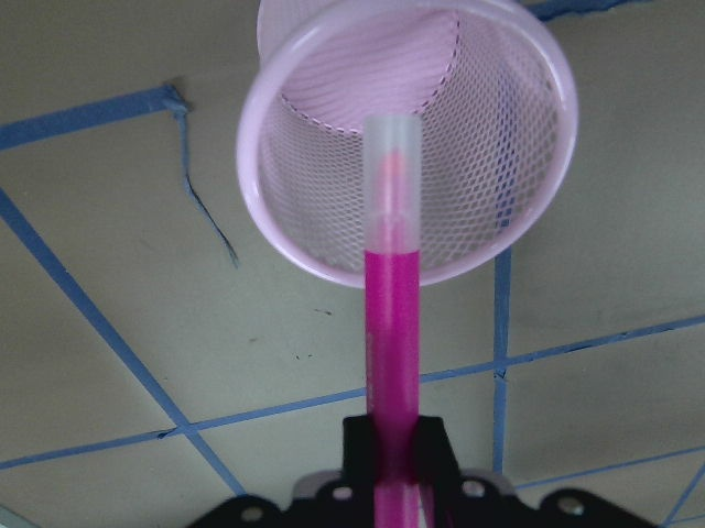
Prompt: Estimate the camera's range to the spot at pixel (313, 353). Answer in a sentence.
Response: Looking through the camera, the spot at pixel (313, 353) is about 0.344 meters away.

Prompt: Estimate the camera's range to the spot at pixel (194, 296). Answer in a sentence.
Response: Looking through the camera, the spot at pixel (194, 296) is about 0.294 meters away.

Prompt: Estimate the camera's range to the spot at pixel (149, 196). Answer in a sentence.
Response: Looking through the camera, the spot at pixel (149, 196) is about 0.245 meters away.

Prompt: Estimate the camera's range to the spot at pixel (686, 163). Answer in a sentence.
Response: Looking through the camera, the spot at pixel (686, 163) is about 0.272 meters away.

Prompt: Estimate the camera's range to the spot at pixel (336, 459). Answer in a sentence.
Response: Looking through the camera, the spot at pixel (336, 459) is about 0.448 meters away.

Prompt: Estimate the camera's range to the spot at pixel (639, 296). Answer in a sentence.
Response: Looking through the camera, the spot at pixel (639, 296) is about 0.345 meters away.

